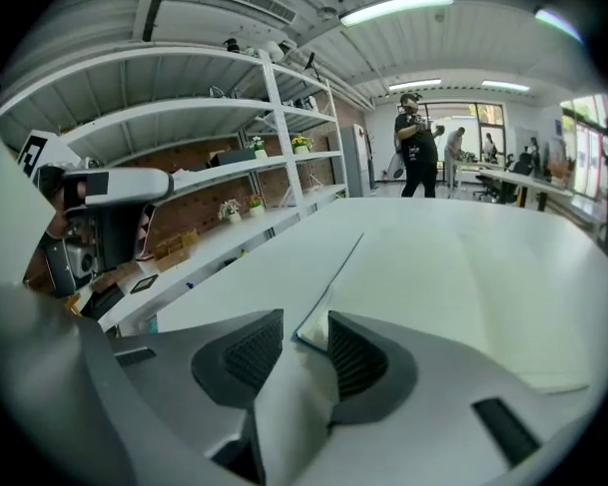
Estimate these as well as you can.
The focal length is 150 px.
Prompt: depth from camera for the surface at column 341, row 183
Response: 263.6cm, roughly.

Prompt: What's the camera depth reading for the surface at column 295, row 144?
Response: It's about 120.1cm away.

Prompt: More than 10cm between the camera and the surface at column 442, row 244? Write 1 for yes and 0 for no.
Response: 1

